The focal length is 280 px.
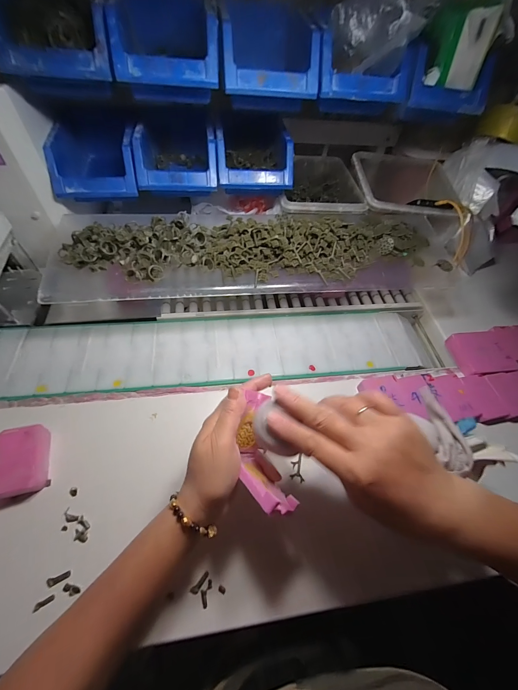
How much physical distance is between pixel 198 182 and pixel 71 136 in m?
0.247

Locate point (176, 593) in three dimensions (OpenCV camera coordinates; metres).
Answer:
(-0.083, 0.252, 0.285)

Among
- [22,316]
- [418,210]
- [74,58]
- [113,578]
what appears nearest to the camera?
[113,578]

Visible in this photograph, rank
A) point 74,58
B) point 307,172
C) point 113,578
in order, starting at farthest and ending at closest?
1. point 307,172
2. point 74,58
3. point 113,578

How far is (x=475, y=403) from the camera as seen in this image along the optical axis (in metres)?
0.416

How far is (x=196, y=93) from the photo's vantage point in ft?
1.229

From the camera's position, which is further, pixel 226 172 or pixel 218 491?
pixel 226 172

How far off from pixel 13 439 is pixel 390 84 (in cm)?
66.1

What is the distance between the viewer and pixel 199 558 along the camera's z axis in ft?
0.997

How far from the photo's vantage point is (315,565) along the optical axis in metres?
0.307

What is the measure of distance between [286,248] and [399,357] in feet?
0.837

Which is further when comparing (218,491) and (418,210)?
(418,210)

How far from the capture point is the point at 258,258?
1.343ft

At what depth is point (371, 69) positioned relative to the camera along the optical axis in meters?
0.377

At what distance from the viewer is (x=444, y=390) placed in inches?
16.60

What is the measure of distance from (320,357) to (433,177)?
46.5cm

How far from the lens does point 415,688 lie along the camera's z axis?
8.23 inches

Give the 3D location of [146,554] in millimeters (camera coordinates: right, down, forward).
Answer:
(-94, 175, 235)

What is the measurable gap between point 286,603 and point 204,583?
87 millimetres

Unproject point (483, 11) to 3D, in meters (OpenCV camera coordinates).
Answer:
(0.277, -0.412, 0.347)

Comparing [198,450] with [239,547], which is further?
[239,547]

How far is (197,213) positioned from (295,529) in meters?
0.545

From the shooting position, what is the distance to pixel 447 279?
521mm
